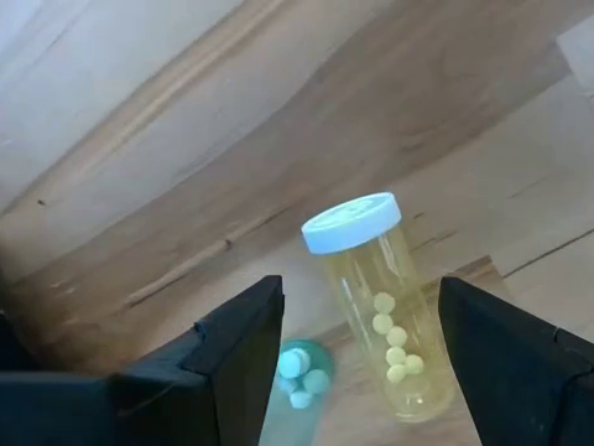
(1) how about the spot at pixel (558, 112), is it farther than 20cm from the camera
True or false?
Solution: false
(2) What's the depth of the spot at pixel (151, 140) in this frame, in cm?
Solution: About 14.2cm.
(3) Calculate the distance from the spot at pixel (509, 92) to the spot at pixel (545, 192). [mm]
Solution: Roughly 31mm.
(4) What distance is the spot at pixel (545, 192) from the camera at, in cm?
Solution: About 11.0cm from the camera.
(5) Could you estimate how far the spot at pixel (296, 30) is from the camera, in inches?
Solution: Maybe 4.7in.
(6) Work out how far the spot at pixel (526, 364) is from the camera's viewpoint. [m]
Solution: 0.066m from the camera.
